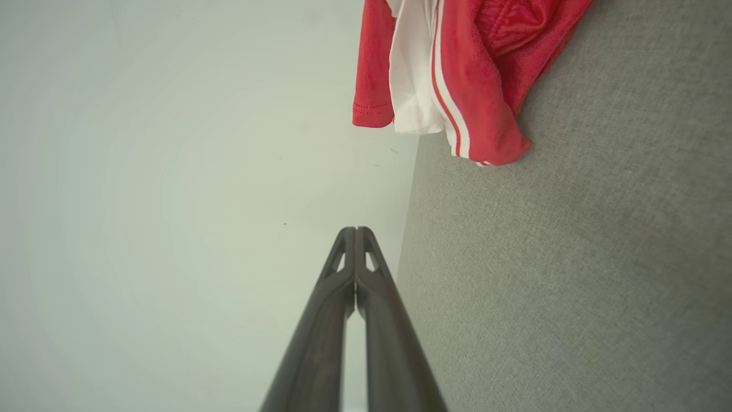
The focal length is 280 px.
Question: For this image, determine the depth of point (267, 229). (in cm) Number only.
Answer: 62.8

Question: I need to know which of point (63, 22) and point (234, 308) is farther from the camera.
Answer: point (234, 308)

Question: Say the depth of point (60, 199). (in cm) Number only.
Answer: 55.8

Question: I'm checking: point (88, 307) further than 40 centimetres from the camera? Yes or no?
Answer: yes

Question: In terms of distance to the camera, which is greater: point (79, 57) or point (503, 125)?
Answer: point (79, 57)

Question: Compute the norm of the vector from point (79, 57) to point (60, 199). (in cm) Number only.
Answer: 30.0

